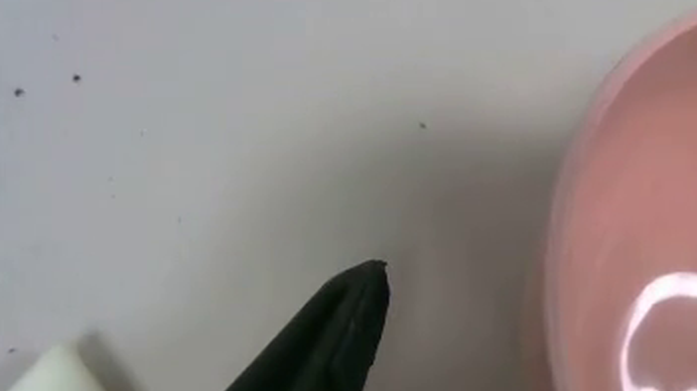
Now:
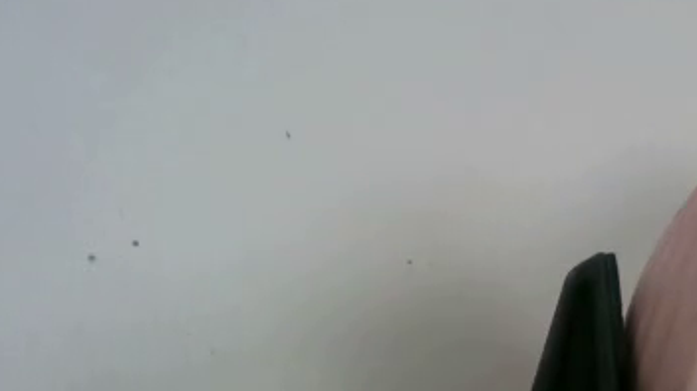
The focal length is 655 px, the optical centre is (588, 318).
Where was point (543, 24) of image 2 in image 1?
out of view
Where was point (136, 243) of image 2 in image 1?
[78, 78]
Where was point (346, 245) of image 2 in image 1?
[348, 102]
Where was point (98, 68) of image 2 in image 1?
out of view
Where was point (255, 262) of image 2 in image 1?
[235, 115]
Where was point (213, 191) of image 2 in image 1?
[181, 22]
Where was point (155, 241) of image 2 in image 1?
[107, 78]
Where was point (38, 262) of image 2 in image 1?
out of view
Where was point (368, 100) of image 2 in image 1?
out of view
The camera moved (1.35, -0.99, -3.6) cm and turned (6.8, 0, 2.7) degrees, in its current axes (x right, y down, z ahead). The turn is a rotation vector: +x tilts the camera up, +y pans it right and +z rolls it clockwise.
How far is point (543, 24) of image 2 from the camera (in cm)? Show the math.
Match in image 1: out of view, so can't triangulate
Estimated depth ≈ 30.6 cm
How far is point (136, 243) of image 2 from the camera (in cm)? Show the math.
Match in image 1: (78, 78)
Lens distortion: small
With the camera's turn undone = (78, 78) rotated by (-6.8, 0, -2.7) degrees = (86, 186)
Shift in y = 186 - 243 = -57 px
Pixels from centre = 186 - 318 = -132 px
Depth = (focal length × move down - pixels from centre × move ahead) / shift = (655 × (-0.99) - (-132) × (-3.6)) / (-57) = (-648.45 - 475.2) / (-57) = -1123.65 / (-57) = 19.7 cm
